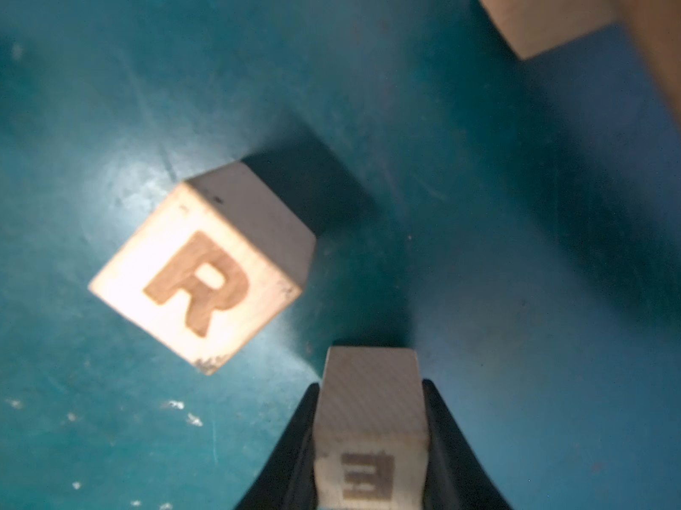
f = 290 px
Operator: Range to the green table @ (529,309)? Measure in millimeters. Reply in plain English.
Robot: Approximately 97 mm.
Operator: how about pixel (30,60), is it farther than 130 mm from the camera
Reply YES or NO.
Robot: NO
Operator: How far off is the green table @ (529,309) from pixel (101,227)? Measure in millimeters. Reply in plain English.
Robot: My estimate is 138 mm.
Operator: Pixel (188,131) from pixel (532,322), distance? Measure in millimeters. Reply in plain English.
Robot: Best guess: 123 mm.
Operator: Need the farther of pixel (188,131) and pixel (222,446) from the camera. Reply in plain English.
Robot: Pixel (222,446) is deeper.
